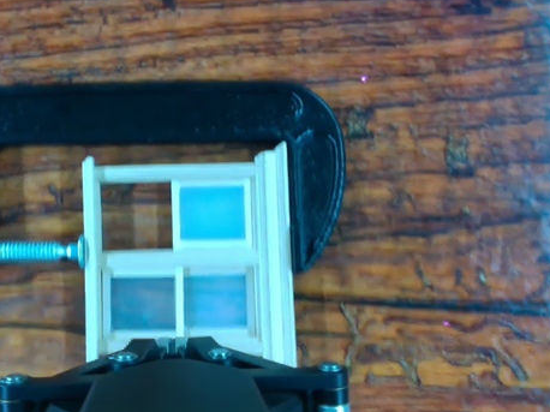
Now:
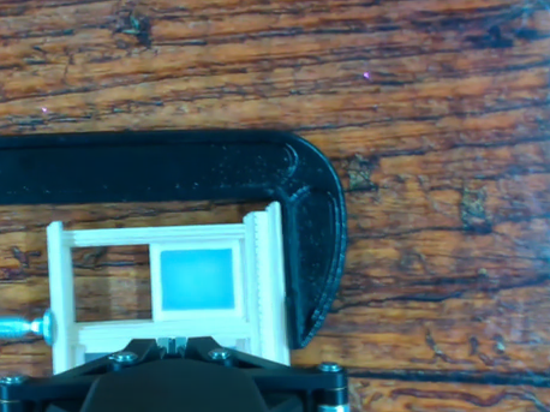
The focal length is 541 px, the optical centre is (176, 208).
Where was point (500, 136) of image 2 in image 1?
[480, 91]
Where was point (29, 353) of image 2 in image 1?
[61, 280]
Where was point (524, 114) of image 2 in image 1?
[501, 72]
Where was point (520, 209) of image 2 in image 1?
[499, 155]
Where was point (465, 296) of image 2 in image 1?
[450, 232]
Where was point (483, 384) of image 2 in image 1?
[467, 312]
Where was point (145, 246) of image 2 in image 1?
[167, 184]
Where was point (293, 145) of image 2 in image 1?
[299, 94]
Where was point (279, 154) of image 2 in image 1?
[286, 102]
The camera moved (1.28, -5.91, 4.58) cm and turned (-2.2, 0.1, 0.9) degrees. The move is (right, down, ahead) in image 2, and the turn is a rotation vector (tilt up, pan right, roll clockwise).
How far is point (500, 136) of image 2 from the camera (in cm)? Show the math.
In image 1: (480, 91)
Lens distortion: small
Without the rotation = (480, 91) rotated by (2.2, -0.1, -0.9) degrees = (480, 64)
Shift in y = 64 − 136 = -72 px
Pixels from centre = 64 − 208 = -144 px
Depth = (focal length × move down − pixels from centre × move ahead) / shift = (541 × (-5.91) − (-144) × 4.58) / (-72) = (-3197.31 − (-659.52)) / (-72) = -2537.79 / (-72) = 35.2 cm
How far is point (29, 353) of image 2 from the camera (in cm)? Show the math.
In image 1: (61, 280)
Lens distortion: small
Without the rotation = (61, 280) rotated by (2.2, -0.1, -0.9) degrees = (62, 261)
Shift in y = 261 − 353 = -92 px
Pixels from centre = 261 − 208 = 53 px
Depth = (focal length × move down − pixels from centre × move ahead) / shift = (541 × (-5.91) − 53 × 4.58) / (-92) = (-3197.31 − 242.74) / (-92) = -3440.05 / (-92) = 37.4 cm
